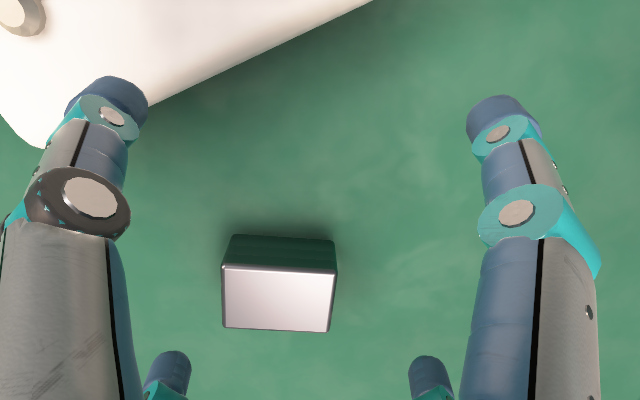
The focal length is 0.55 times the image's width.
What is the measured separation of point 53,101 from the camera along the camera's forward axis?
0.139 metres

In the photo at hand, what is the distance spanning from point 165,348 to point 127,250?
0.081 meters

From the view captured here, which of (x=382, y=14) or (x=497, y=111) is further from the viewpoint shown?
(x=382, y=14)

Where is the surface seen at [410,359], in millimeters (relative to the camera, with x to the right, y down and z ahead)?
(65, 114, 256)

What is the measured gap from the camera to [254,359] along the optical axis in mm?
252

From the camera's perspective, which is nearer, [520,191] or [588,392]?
[588,392]

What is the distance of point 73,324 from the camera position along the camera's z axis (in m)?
0.045

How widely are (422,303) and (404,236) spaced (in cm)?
5.4

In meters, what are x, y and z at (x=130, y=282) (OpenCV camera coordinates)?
(-0.116, 0.051, 0.220)

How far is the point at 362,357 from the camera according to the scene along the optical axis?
254mm

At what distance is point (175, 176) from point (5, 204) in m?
0.096

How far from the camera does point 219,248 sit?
0.211m

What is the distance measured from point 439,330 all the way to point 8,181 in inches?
10.65

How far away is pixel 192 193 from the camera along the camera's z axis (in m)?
0.195

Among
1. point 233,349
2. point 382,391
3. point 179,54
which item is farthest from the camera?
point 382,391

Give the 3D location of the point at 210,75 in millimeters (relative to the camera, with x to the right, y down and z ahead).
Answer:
(-44, -50, 145)

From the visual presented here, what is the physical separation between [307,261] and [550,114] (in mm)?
144

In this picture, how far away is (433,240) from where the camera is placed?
21.2cm

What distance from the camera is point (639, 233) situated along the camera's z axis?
0.213 metres

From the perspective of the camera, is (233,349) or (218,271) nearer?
(218,271)

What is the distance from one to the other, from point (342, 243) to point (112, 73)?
14.0cm

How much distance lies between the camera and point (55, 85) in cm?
13.6

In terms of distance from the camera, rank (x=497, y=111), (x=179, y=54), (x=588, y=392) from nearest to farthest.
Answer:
(x=588, y=392)
(x=497, y=111)
(x=179, y=54)
